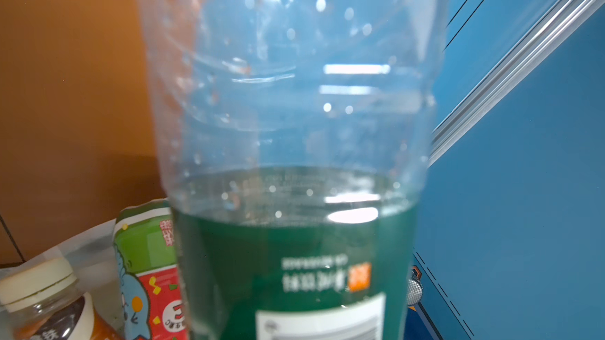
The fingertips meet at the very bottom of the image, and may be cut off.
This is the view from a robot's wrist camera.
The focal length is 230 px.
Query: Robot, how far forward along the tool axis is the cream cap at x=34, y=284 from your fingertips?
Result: about 1.7 inches
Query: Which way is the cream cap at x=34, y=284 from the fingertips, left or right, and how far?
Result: 6.1 inches to the left
